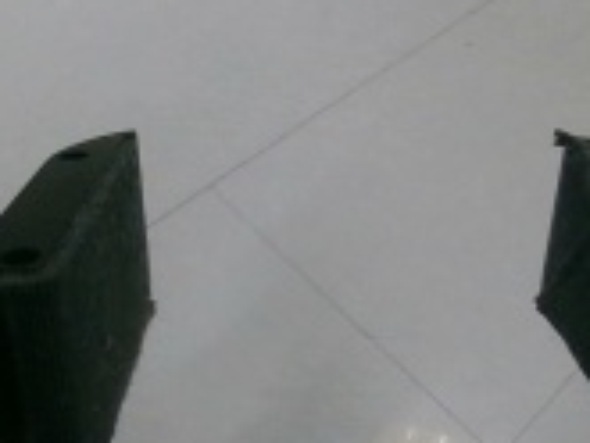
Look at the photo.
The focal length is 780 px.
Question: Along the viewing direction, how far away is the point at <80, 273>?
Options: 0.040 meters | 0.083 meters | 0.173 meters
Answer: 0.083 meters

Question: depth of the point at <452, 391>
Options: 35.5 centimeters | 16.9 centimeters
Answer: 16.9 centimeters

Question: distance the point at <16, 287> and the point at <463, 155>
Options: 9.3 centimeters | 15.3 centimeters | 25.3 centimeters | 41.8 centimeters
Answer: 15.3 centimeters

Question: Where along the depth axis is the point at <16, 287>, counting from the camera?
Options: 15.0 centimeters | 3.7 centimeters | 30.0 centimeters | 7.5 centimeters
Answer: 7.5 centimeters

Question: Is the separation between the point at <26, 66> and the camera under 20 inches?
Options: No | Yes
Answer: Yes

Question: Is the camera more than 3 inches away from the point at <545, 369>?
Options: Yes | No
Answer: Yes

